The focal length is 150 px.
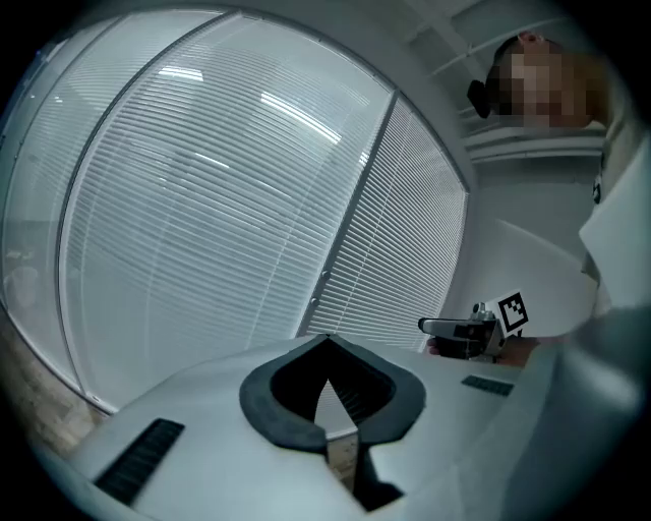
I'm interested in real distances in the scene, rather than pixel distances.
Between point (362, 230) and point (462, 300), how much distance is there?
4.352 feet

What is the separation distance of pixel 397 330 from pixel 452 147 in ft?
4.92

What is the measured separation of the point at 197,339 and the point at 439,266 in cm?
141.2

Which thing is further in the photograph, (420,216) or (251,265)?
(420,216)

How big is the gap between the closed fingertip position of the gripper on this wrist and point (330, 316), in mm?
536

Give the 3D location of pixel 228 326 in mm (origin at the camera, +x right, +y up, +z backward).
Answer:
(-339, -223, -450)

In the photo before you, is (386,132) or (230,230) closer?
(230,230)

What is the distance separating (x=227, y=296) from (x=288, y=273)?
8.63 inches

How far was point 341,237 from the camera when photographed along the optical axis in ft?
1.83

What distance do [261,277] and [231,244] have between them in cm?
14.3

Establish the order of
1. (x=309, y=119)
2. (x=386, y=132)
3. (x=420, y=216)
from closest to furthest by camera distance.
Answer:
(x=309, y=119) → (x=386, y=132) → (x=420, y=216)

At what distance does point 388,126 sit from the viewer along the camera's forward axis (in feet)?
2.02

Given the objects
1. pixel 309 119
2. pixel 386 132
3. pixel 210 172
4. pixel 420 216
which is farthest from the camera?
pixel 420 216

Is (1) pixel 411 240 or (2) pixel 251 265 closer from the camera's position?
(2) pixel 251 265

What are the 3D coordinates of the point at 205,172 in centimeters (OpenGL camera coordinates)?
(-37.3, 27.4, -35.9)

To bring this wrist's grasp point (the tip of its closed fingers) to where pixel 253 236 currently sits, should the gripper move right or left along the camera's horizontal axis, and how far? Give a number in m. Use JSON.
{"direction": "left", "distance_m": 0.241}

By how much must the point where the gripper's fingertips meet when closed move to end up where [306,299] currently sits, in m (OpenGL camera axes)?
(-0.084, -0.090, -0.445)

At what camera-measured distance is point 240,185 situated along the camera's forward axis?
1.357 ft

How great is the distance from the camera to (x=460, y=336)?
0.619 ft

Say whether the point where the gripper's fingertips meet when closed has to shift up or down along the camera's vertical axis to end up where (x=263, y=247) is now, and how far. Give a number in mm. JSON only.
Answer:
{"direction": "up", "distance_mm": 97}

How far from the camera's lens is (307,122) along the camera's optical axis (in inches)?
18.07

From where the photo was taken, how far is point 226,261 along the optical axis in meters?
0.43

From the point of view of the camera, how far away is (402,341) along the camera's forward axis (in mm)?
893

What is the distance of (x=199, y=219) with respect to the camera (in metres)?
0.38

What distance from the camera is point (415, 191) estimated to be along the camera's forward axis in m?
0.75

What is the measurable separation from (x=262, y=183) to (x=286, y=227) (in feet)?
0.54

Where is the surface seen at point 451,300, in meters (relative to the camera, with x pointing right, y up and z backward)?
(1.107, -0.354, -1.127)
